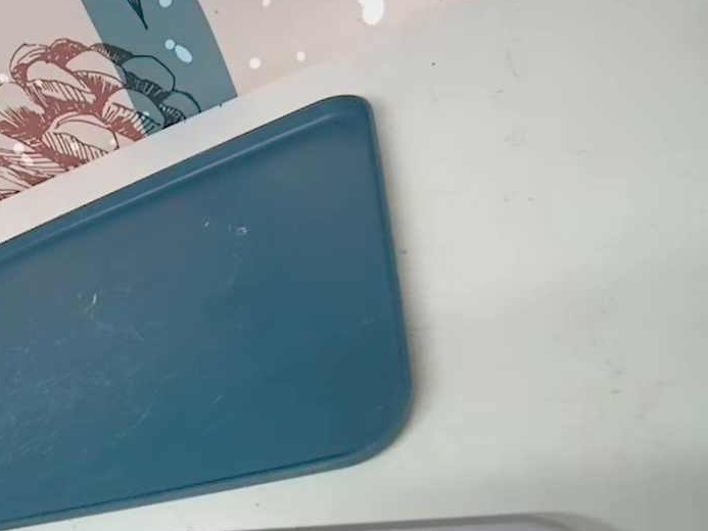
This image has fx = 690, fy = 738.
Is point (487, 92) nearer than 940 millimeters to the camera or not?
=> yes
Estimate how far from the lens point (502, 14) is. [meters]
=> Looks like 0.518 meters.
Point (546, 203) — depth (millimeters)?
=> Depth: 394 millimeters.
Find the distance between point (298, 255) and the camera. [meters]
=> Somewhere near 0.420 meters.
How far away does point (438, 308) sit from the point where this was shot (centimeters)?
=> It's roughly 36.8 centimeters from the lens.
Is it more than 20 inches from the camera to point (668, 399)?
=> no
